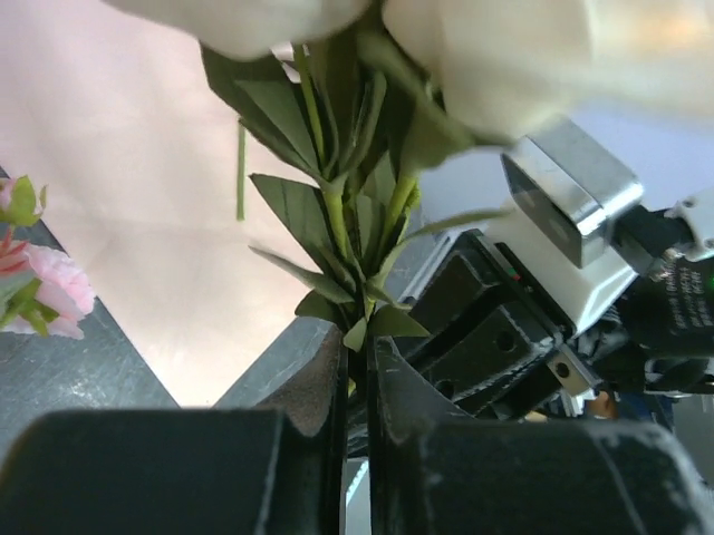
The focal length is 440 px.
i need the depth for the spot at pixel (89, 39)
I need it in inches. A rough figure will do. 14
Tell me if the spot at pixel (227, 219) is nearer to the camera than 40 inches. yep
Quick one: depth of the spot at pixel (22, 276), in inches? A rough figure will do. 10
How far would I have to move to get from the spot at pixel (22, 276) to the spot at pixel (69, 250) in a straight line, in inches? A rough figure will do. 3
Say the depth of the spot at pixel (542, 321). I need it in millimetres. 168
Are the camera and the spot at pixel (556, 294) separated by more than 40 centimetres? nope
